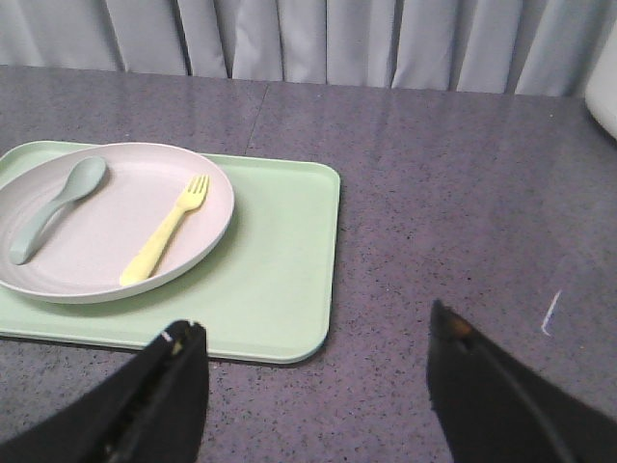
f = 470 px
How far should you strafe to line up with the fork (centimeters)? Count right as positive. -14.9
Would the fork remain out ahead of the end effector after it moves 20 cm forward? yep
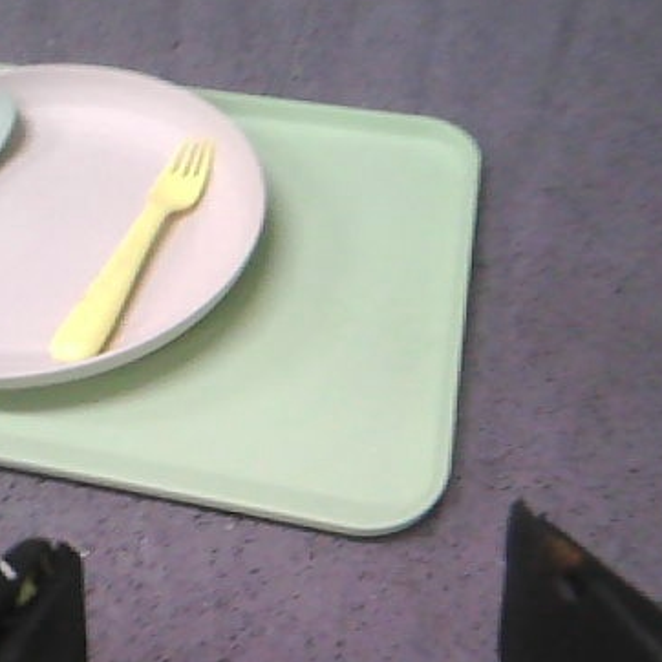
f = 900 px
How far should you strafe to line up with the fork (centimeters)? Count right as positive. -8.8
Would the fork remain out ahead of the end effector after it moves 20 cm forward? yep
